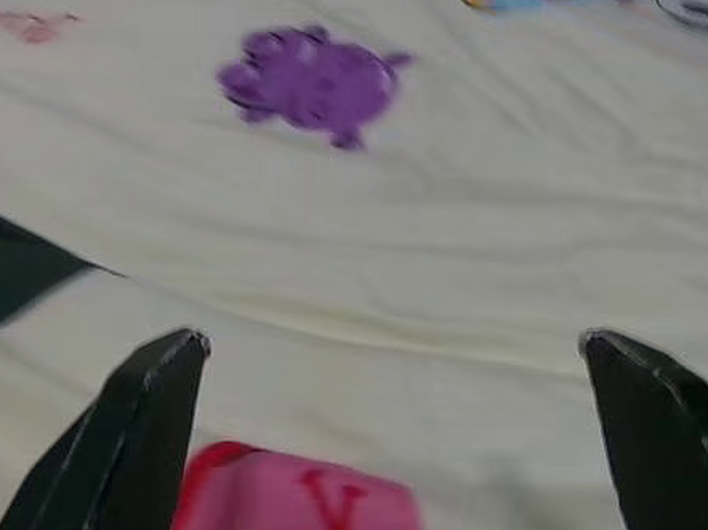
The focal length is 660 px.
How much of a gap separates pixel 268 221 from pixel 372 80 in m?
0.12

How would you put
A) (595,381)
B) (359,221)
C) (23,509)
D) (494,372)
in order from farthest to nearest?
(359,221)
(494,372)
(595,381)
(23,509)

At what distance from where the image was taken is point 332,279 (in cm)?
25.7

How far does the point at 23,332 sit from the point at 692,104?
0.33 m

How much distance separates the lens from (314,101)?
353 millimetres

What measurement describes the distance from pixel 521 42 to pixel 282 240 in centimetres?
20.4

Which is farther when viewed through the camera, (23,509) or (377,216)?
(377,216)

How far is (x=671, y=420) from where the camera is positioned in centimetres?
8.5

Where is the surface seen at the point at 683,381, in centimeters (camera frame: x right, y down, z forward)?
(4.5, 1.6, 8.9)

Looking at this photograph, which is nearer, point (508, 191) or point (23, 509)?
point (23, 509)

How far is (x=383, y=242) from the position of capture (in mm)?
273

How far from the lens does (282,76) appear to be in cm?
37.1

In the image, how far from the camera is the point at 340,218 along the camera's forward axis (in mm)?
287

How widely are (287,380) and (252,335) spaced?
0.02 m

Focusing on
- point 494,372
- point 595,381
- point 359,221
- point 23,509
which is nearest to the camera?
point 23,509

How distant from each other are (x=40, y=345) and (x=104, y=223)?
0.08 meters

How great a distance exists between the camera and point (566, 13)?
392 millimetres

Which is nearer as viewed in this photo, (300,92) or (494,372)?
(494,372)

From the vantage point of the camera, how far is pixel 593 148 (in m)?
0.31

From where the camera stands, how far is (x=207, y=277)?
0.26 m

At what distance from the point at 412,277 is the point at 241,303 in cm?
6.7

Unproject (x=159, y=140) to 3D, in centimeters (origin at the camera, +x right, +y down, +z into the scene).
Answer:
(-10.1, -6.5, 33.4)

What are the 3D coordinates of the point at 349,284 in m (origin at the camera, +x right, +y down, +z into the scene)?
(-0.002, 0.007, 0.254)
